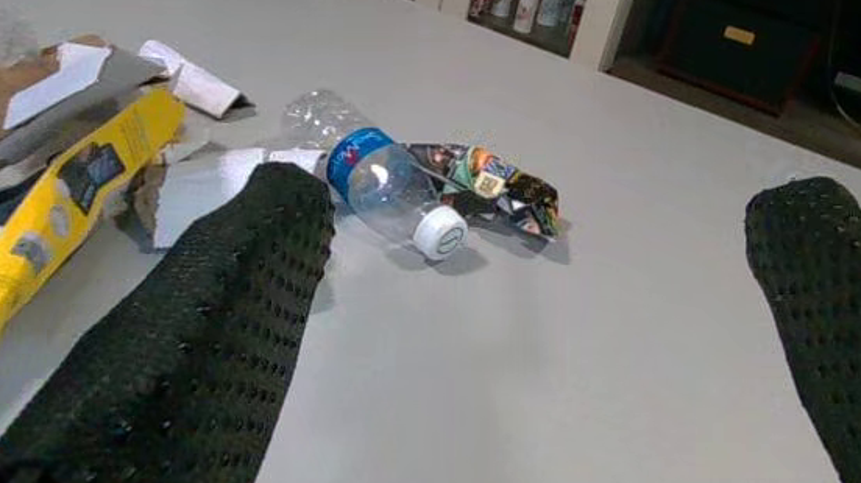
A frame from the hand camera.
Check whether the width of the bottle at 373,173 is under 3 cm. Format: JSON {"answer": false}
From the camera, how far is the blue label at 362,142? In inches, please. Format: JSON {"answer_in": 15}
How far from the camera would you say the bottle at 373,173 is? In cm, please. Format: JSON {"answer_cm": 36}
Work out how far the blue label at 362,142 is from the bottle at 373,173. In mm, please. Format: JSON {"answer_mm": 23}
